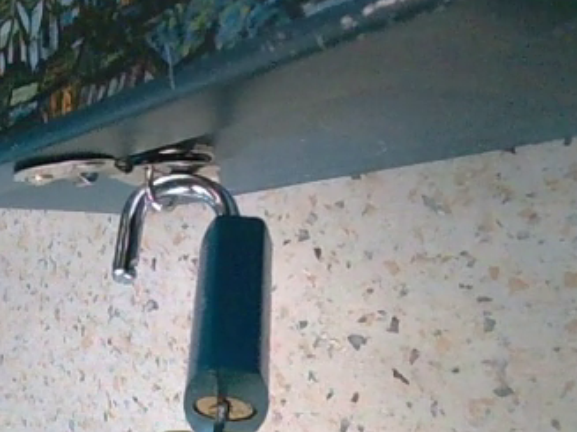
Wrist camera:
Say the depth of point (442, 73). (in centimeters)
It's roughly 7.5 cm from the lens.
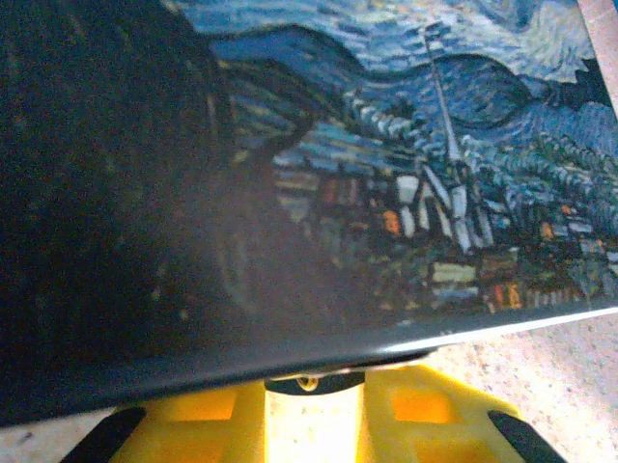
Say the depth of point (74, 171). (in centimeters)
It's roughly 3.9 cm from the lens.
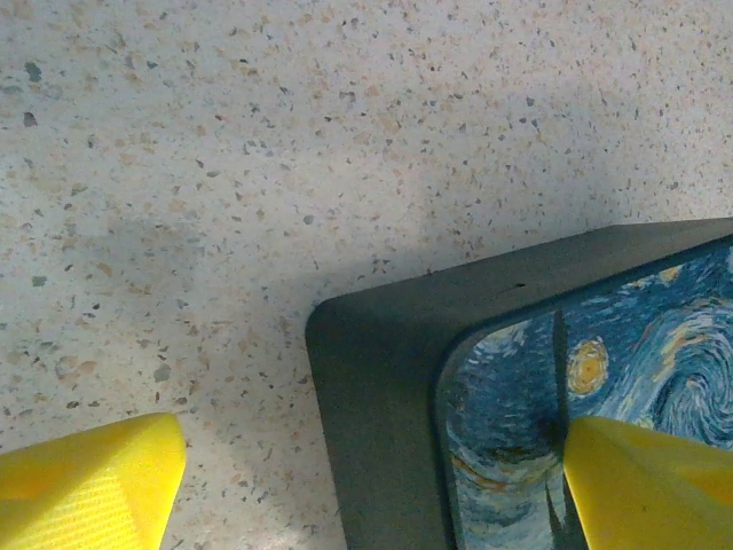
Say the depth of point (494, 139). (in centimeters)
It's roughly 17.7 cm from the lens.
